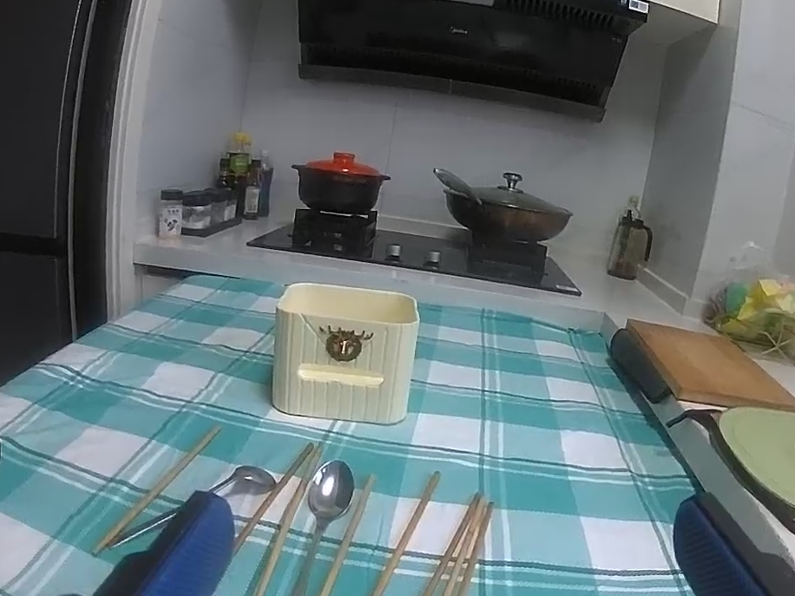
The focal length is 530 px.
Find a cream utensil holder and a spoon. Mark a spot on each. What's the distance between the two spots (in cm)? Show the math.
Cream utensil holder: at (342, 344), depth: about 56.6 cm
Spoon: at (332, 481), depth: about 45.6 cm
Offset across the image: about 12.1 cm
Depth offset = 56.6 - 45.6 = 11.0 cm
Straight-line distance = sqrt(offset across the image^2 + depth offset^2) = sqrt(12.1^2 + 11.0^2) = 16.4 cm
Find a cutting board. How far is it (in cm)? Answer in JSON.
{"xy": [704, 368], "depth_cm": 72.5}
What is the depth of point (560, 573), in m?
0.408
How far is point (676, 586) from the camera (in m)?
0.397
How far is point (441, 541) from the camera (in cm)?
43.1
